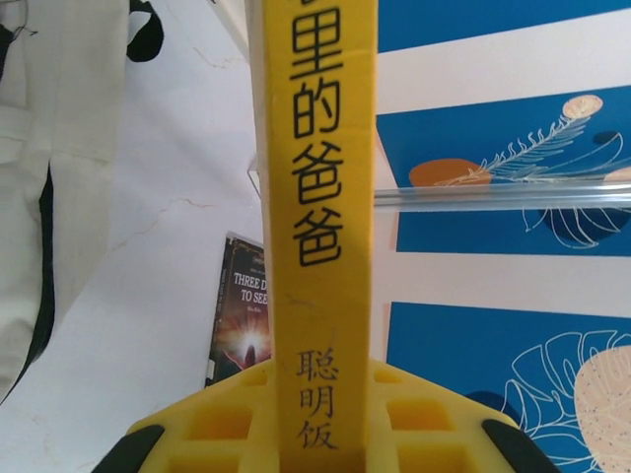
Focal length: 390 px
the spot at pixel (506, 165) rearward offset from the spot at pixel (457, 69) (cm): 19.0
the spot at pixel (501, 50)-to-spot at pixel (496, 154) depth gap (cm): 20.0
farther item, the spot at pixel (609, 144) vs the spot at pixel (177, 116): spot at pixel (609, 144)
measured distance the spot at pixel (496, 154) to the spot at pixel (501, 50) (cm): 23.7
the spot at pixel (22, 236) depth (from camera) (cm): 23.3
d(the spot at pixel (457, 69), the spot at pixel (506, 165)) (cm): 26.7
